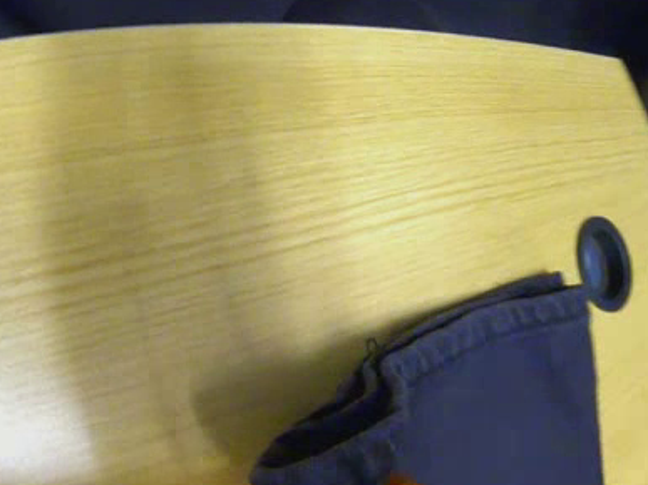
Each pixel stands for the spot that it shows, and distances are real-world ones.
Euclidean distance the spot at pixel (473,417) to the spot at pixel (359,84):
15.5 cm
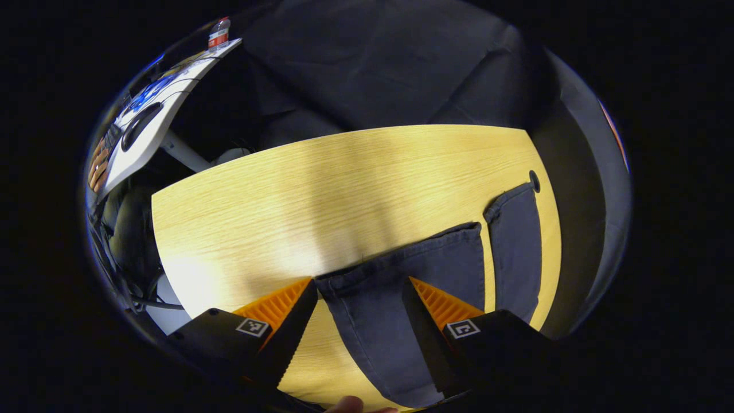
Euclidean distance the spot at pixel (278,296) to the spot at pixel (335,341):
9.6 cm
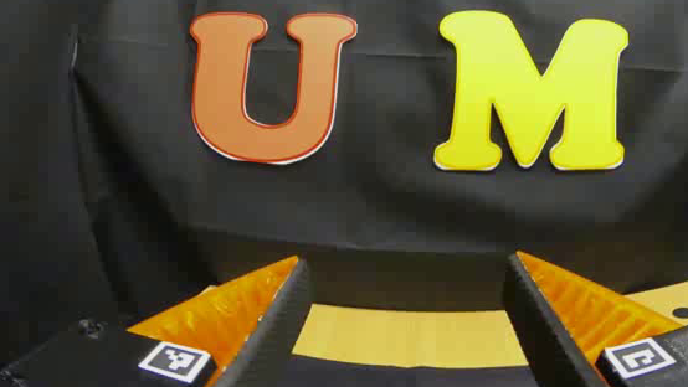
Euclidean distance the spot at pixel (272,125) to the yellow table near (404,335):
47.5 cm
